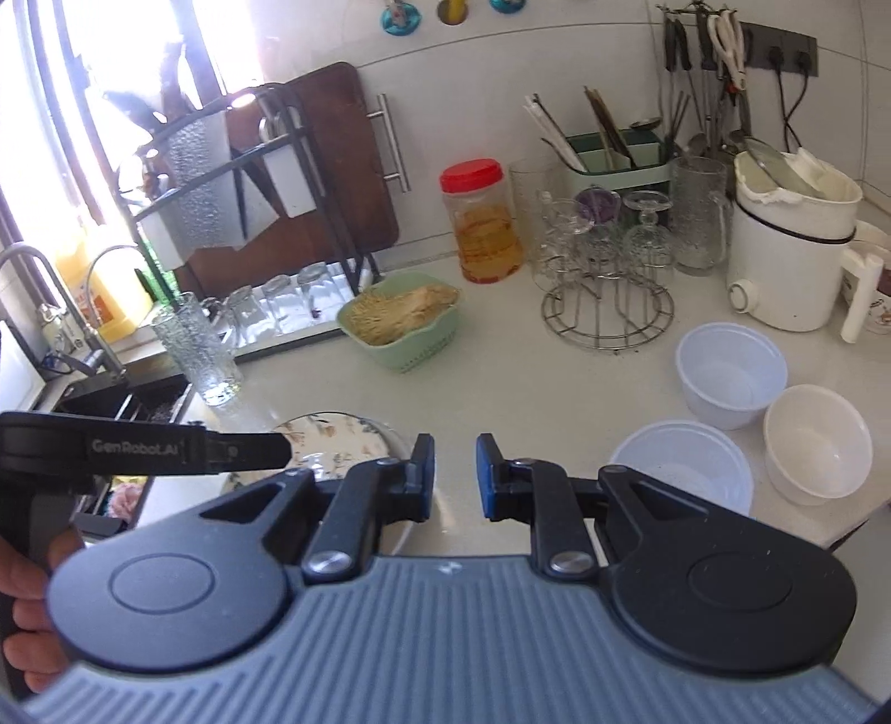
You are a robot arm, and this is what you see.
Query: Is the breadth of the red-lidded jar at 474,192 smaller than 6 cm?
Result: No.
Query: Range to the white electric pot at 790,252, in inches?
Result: It's roughly 12.6 in from the lens.
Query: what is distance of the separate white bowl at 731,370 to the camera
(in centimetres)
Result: I'd estimate 36.6 cm.
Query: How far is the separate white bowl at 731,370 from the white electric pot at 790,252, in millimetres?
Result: Roughly 147 mm in a straight line.
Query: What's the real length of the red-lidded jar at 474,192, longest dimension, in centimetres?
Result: It measures roughly 18.0 cm.
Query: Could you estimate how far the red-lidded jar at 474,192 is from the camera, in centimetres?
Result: I'd say 53.5 cm.
